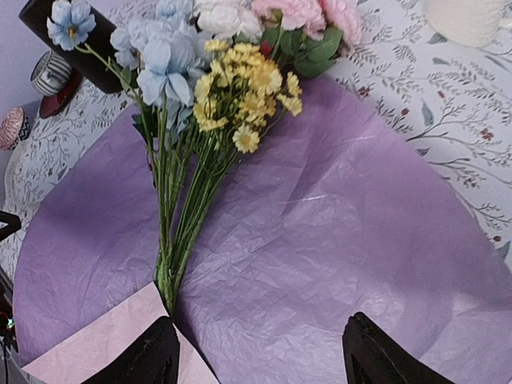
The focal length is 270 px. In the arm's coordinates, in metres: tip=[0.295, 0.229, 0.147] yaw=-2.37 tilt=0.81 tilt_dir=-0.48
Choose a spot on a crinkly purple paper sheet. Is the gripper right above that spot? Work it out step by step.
Crinkly purple paper sheet: pixel (333, 224)
Where the gripper would land: (311, 298)
Gap right in the image ≈ 0.022 m
Gap up in the image ≈ 0.063 m
Image right, in the arm's axes = (cos(yaw), sin(yaw)) = (cos(-2.37), sin(-2.37)) = (-0.717, -0.697)
Image up, in the arm's axes = (-sin(yaw), cos(yaw)) = (0.697, -0.717)
Move = gap right × image right + gap up × image up = 0.022 × (-0.717, -0.697) + 0.063 × (0.697, -0.717) = (0.028, -0.061) m
New position = tip + move = (0.295, 0.229) + (0.028, -0.061) = (0.323, 0.168) m
Length of the move = √(0.028² + (-0.061)²) = 0.067 m
Lined up (within 0.02 m)? 0.067 ≥ 0.02, so no
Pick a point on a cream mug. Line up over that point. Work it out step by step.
Cream mug: pixel (465, 23)
Where the gripper would land: (311, 298)
Gap right in the image ≈ 0.212 m
Gap up in the image ≈ 0.254 m
Image right, in the arm's axes = (cos(yaw), sin(yaw)) = (cos(-2.37), sin(-2.37)) = (-0.717, -0.697)
Image up, in the arm's axes = (-sin(yaw), cos(yaw)) = (0.697, -0.717)
Move = gap right × image right + gap up × image up = 0.212 × (-0.717, -0.697) + 0.254 × (0.697, -0.717) = (0.025, -0.330) m
New position = tip + move = (0.295, 0.229) + (0.025, -0.330) = (0.320, -0.101) m
Length of the move = √(0.025² + (-0.330)²) = 0.331 m
Lined up before the move (within 0.02 m)? 0.331 ≥ 0.02, so no
